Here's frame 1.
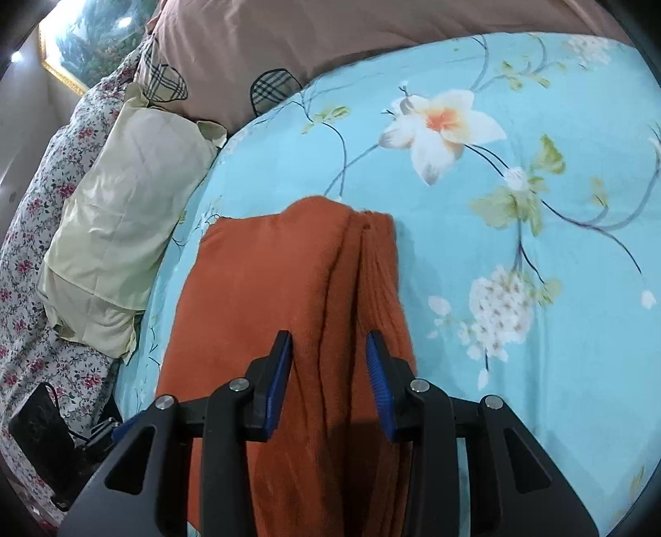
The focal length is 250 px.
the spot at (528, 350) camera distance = 9.3cm
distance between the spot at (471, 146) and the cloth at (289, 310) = 16.7cm
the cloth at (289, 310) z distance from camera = 13.5cm
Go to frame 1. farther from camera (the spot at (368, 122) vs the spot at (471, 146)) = The spot at (368, 122)
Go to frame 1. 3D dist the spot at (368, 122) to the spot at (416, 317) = 19.0cm
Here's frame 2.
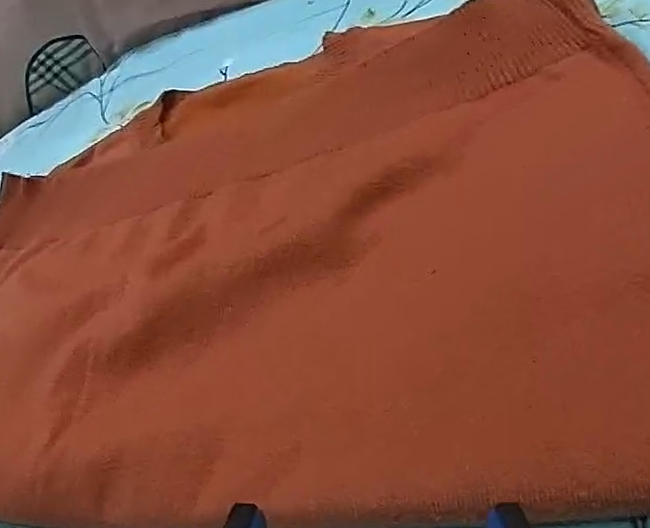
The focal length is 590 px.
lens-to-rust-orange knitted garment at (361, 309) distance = 19.7cm
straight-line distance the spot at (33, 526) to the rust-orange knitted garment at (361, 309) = 17.1cm
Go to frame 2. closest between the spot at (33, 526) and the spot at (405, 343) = The spot at (405, 343)
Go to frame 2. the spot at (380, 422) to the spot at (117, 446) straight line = 10.2cm
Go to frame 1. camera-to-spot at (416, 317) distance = 14.1cm
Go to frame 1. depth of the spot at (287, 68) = 29.5cm
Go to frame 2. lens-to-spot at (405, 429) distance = 16.0cm
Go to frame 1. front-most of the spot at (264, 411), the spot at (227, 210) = The spot at (264, 411)
